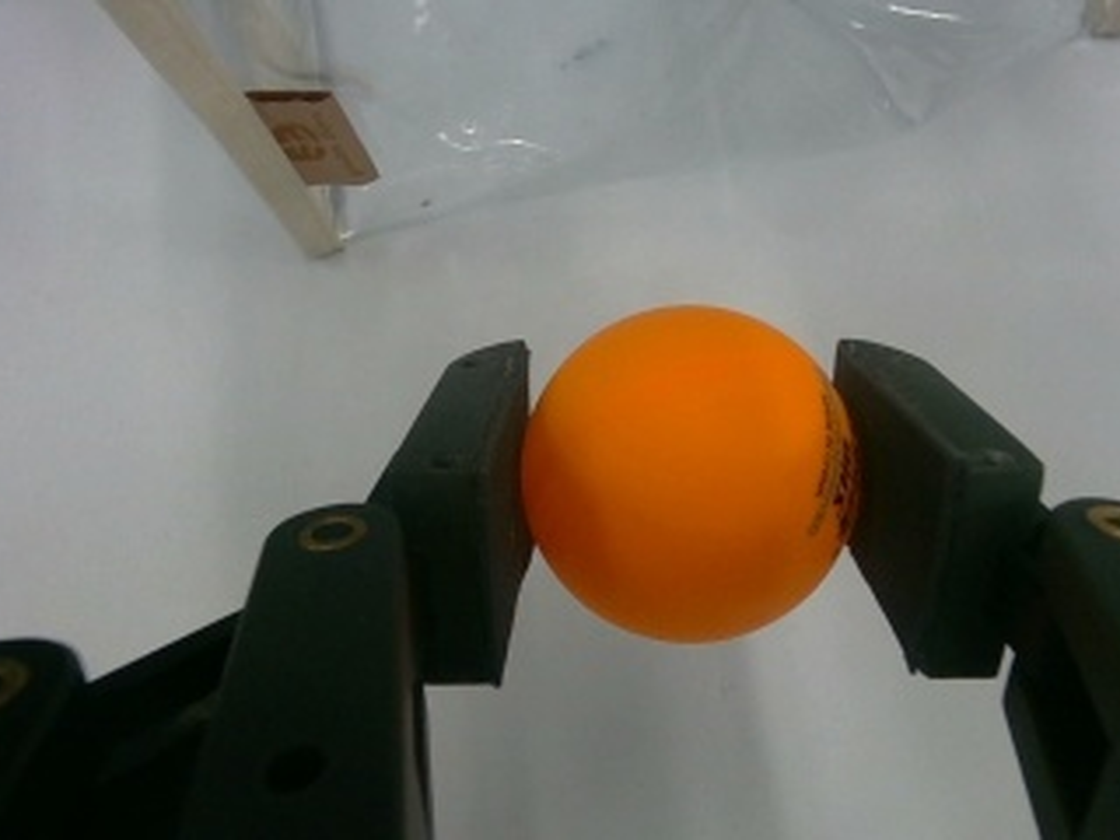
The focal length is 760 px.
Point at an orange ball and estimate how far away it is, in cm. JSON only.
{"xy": [687, 449], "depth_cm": 8.5}
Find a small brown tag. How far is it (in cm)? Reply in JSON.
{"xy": [302, 113], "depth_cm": 15.8}
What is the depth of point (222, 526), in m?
0.195
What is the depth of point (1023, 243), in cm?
19.3
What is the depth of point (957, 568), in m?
0.078
